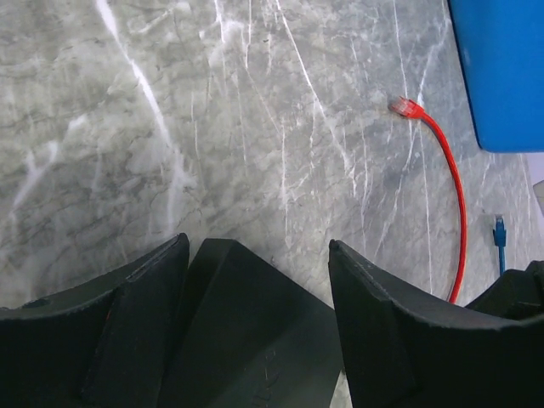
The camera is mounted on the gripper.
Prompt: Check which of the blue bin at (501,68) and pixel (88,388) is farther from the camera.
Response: The blue bin at (501,68).

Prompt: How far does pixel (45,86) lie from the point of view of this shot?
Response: Around 12.3 centimetres.

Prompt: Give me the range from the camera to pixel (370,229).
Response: Around 25.2 centimetres.

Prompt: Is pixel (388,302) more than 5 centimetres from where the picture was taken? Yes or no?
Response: Yes.

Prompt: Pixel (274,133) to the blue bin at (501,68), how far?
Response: Around 32.5 centimetres.

